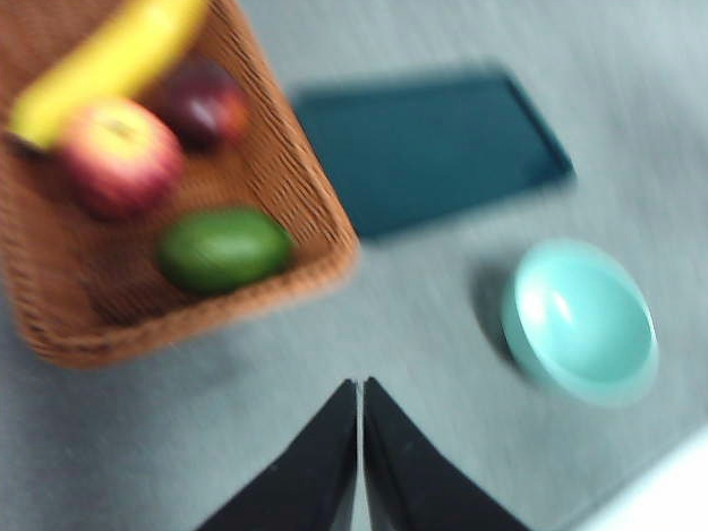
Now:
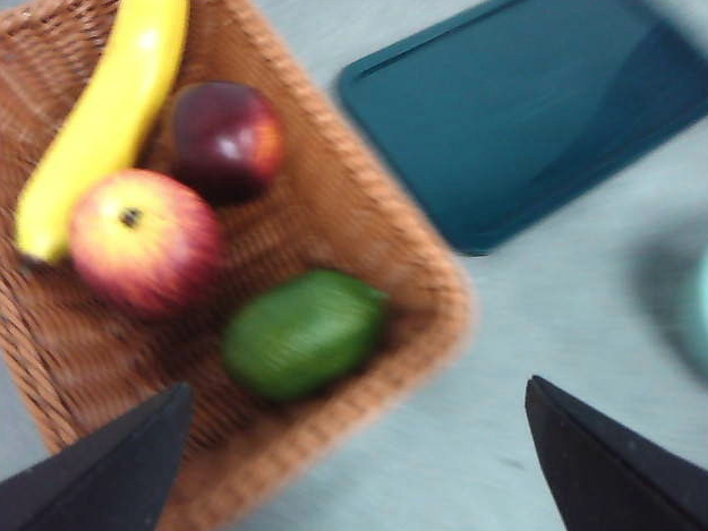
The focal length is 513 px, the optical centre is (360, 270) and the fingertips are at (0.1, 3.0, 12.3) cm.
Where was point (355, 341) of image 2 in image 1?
[265, 257]
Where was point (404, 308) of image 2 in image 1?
[307, 250]
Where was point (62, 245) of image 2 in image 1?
[51, 135]
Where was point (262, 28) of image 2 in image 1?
[250, 40]
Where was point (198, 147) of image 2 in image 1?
[181, 102]
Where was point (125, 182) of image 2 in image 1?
[120, 104]
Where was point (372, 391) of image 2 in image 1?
[271, 290]
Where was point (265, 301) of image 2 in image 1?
[205, 216]
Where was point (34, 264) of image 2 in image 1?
[17, 146]
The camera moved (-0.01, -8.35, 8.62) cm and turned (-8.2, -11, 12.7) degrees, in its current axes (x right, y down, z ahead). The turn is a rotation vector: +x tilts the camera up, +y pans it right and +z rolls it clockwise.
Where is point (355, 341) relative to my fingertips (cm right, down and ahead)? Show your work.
Match in image 1: (265, 257)
Lens distortion: small
Without the rotation = (265, 257) rotated by (8.2, 11, -12.7) degrees = (355, 194)
Shift in y = 194 - 341 = -147 px
Pixels from centre = 194 - 270 = -76 px
Depth = (focal length * move down - pixels from centre * move ahead) / shift = (513 * (-8.35) - (-76) * 8.62) / (-147) = (-4283.55 - (-655.12)) / (-147) = -3628.43 / (-147) = 24.7 cm
Right of the camera = (x - centre x) * depth / focal length = (355 - 360) * 24.7 / 513 = -0.2 cm
Down from the camera = (y - centre y) * depth / focal length = (341 - 270) * 24.7 / 513 = 3.4 cm
From the fingertips = (right, down, depth) - fingertips = (-0.2, 3.4, 24.7) - (0.1, 3.0, 12.3) = (-0.3, 0.4, 12.4) cm
Is that point where the fingertips would close? no
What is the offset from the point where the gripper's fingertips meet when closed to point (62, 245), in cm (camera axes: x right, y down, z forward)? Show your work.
Match in image 1: (51, 135)
Lens distortion: small
Without the rotation = (51, 135) rotated by (8.2, 11, -12.7) degrees = (136, 129)
Shift in y = 129 - 245 = -116 px
Pixels from centre = 129 - 270 = -141 px
Depth = (focal length * move down - pixels from centre * move ahead) / shift = (513 * (-8.35) - (-141) * 8.62) / (-116) = (-4283.55 - (-1215.42)) / (-116) = -3068.13 / (-116) = 26.4 cm
Right of the camera = (x - centre x) * depth / focal length = (62 - 360) * 26.4 / 513 = -15.3 cm
Down from the camera = (y - centre y) * depth / focal length = (245 - 270) * 26.4 / 513 = -1.3 cm
From the fingertips = (right, down, depth) - fingertips = (-15.3, -1.3, 26.4) - (0.1, 3.0, 12.3) = (-15.4, -4.3, 14.1) cm
Is that point where the fingertips would close? no
